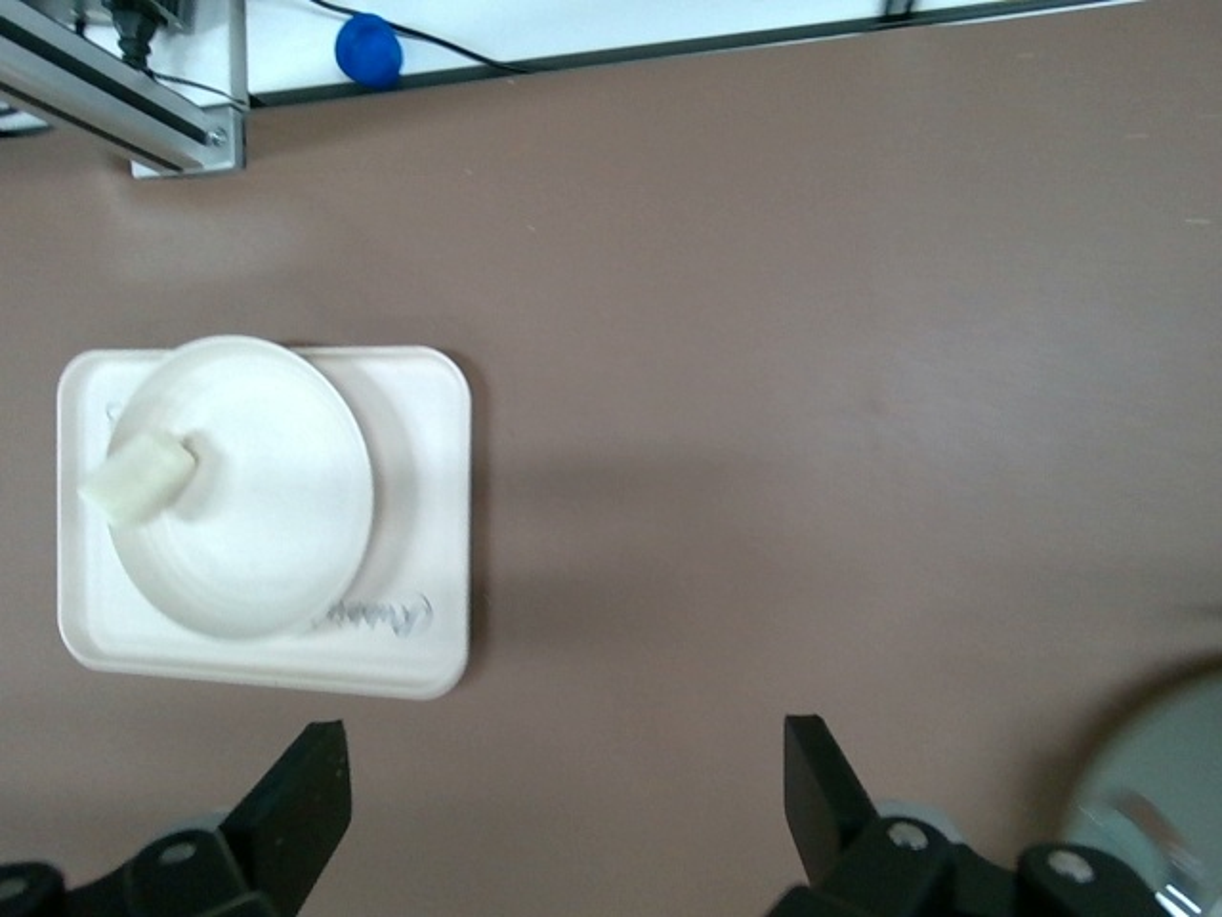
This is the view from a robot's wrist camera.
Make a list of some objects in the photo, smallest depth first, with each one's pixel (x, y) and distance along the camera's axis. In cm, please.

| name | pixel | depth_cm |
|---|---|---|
| white plate | [1152, 797] | 33.4 |
| blue ball | [367, 48] | 46.0 |
| white plastic tray | [401, 629] | 47.7 |
| white plate | [272, 526] | 49.3 |

